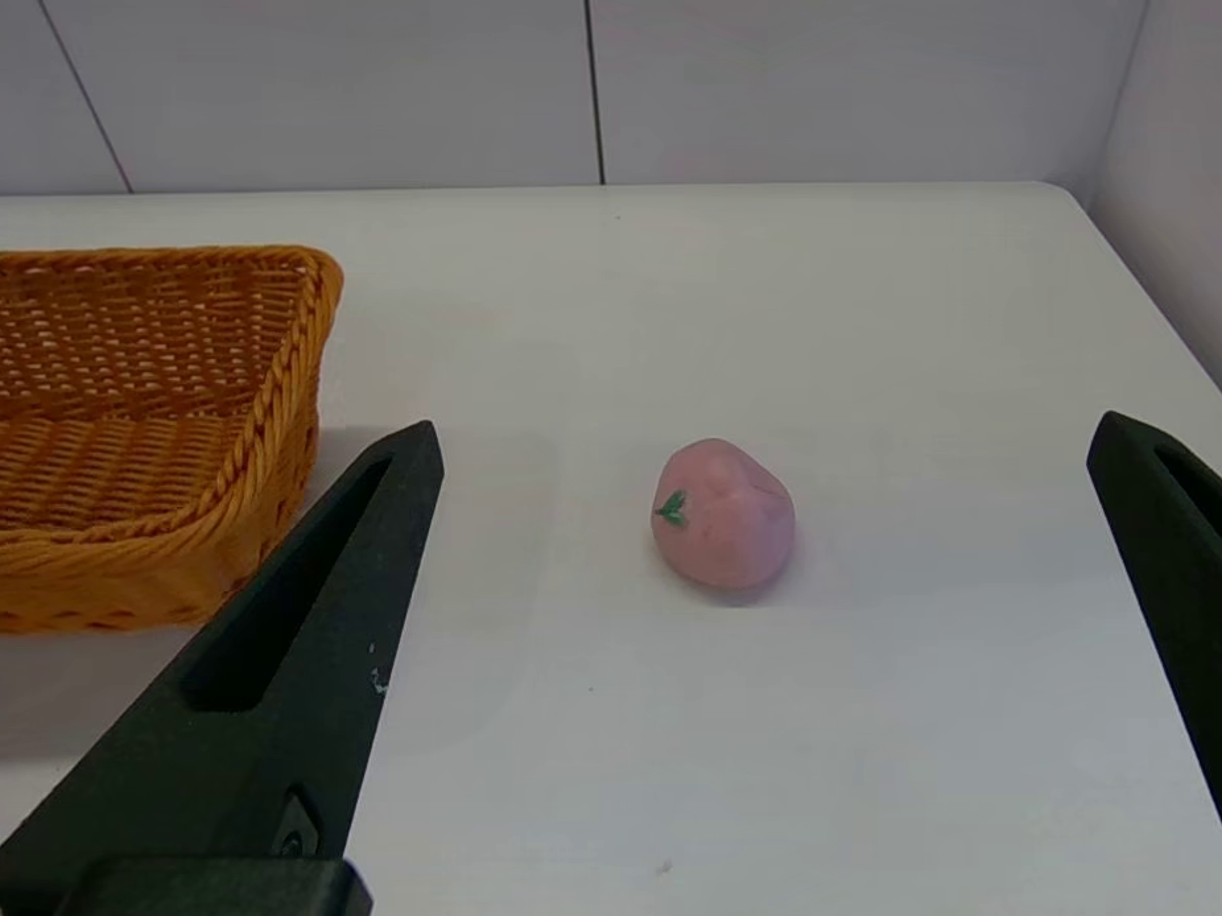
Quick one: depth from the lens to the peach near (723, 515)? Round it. 31 centimeters.
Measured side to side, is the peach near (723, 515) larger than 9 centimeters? no
